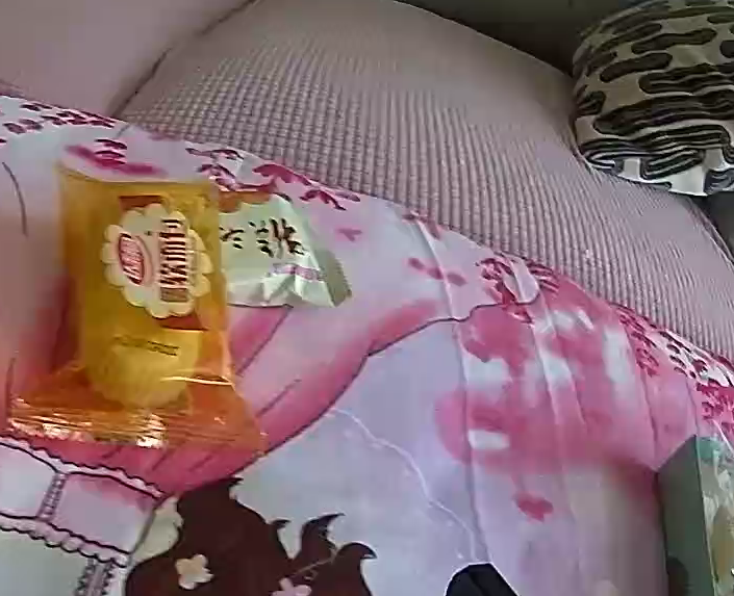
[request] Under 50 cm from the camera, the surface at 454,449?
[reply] yes
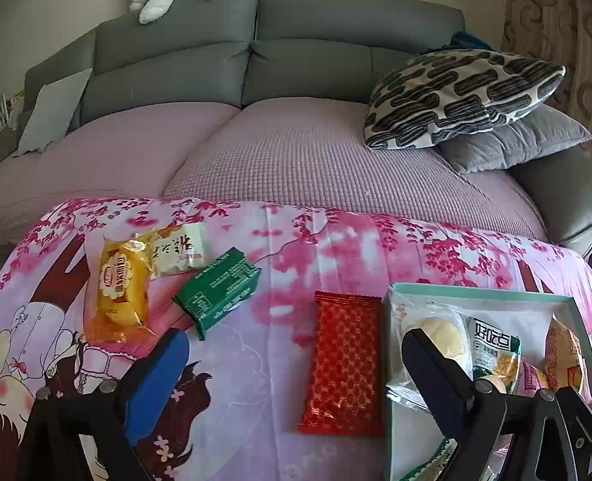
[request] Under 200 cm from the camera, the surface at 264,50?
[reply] yes
